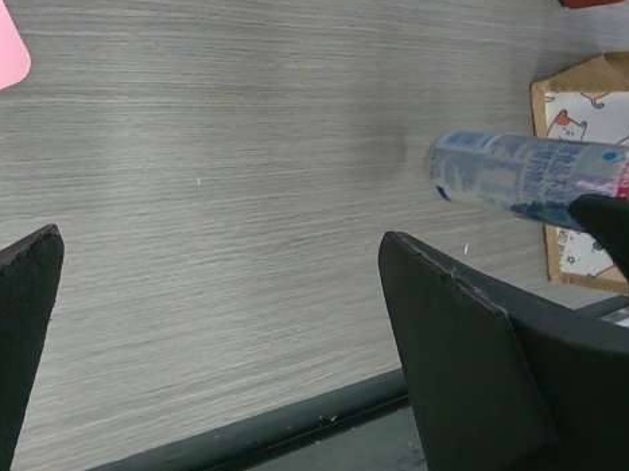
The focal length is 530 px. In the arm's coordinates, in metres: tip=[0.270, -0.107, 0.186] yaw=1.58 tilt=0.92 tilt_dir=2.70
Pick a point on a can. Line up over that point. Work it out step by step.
Can: pixel (531, 172)
Going straight down, the gripper lands at: (74, 182)
Offset right in the image: about 0.236 m
Offset up in the image: about 0.005 m
Image right, in the arm's axes = (cos(yaw), sin(yaw)) = (cos(1.58), sin(1.58)) = (-0.009, 1.000)
Image up, in the arm's axes = (-sin(yaw), cos(yaw)) = (-1.000, -0.009)
Move = offset right * image right + offset up * image up = 0.236 * (-0.009, 1.000) + 0.005 * (-1.000, -0.009) = (-0.007, 0.236) m
Target = tip + move = (0.270, -0.107) + (-0.007, 0.236) = (0.263, 0.129) m
Length of the move = sqrt((-0.007)^2 + 0.236^2) = 0.236 m
Already lined up (within 0.02 m)? 0.236 >= 0.02, so no
